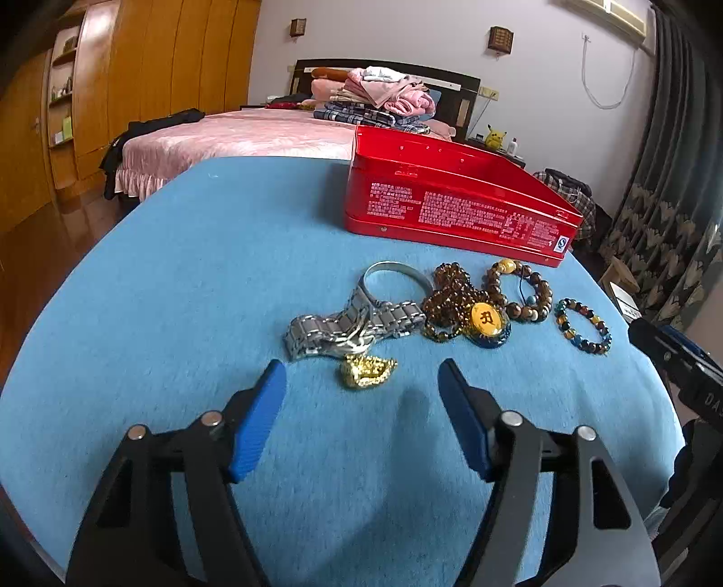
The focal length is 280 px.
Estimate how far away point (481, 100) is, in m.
1.755
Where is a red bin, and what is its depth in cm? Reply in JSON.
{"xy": [418, 188], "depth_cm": 20.7}
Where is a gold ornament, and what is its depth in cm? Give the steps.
Pixel: (362, 371)
Opposite edges: (340, 371), (390, 373)
Apparent size = √((390 − 340)² + (373 − 371)²) = 50 px
True size ≈ 2.4 cm
Distance = focal length × true size ÷ apparent size = 280 × 2.4 ÷ 50 = 13.4 cm
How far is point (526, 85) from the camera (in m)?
1.479
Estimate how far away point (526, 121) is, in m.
1.669
